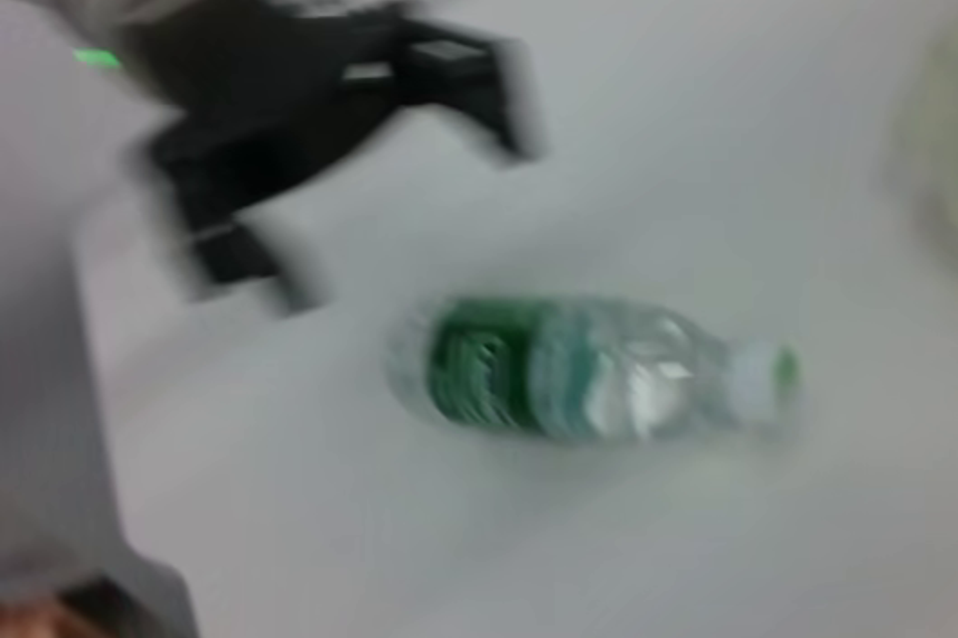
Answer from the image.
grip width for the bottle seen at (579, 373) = 6 centimeters
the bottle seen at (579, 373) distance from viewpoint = 43 centimeters
